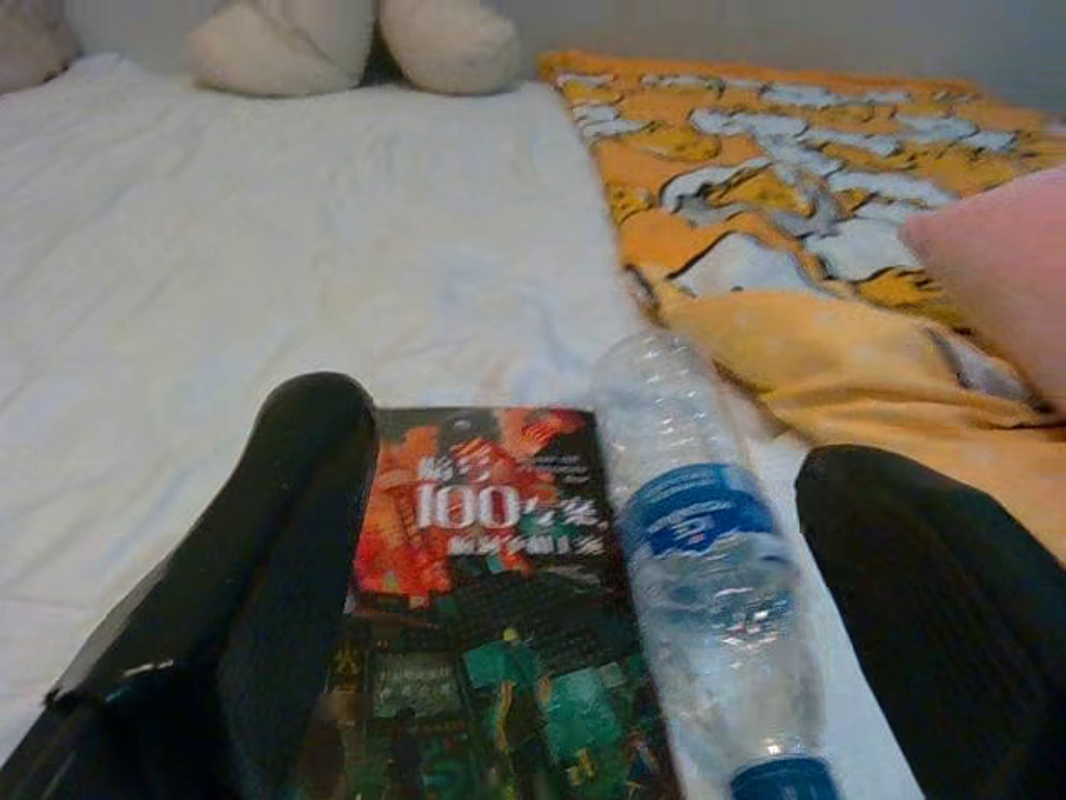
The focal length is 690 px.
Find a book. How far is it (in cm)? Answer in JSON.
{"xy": [490, 679], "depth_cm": 24.0}
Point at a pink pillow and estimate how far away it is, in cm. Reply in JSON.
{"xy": [993, 245], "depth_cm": 38.4}
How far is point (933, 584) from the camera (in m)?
0.072
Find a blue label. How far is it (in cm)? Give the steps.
Position in the image: (697, 504)
Edges: (622, 531), (756, 491)
Size in the image = sqrt((756 - 622)^2 + (531 - 491)^2) = 140 px
Physical size ≈ 5.4 cm
Distance from the camera = focal length * physical size / size in the image = 690 * 5.4 / 140 = 26.6 cm
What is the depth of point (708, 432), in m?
0.316
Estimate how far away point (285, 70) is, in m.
0.980
